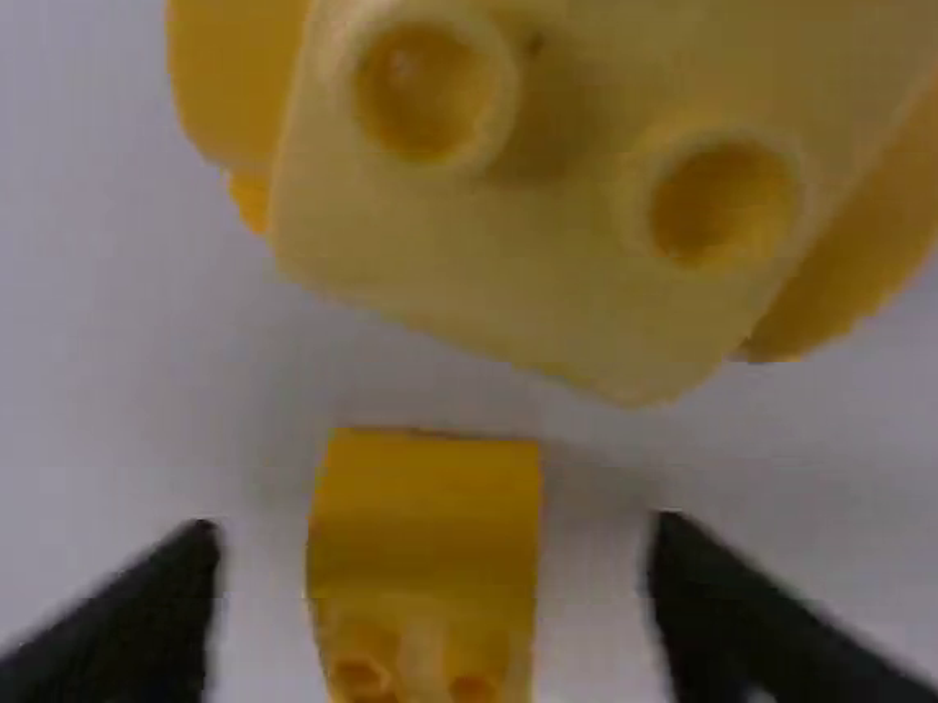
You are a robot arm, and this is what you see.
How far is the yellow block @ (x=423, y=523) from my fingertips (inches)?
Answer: 0.6 inches.
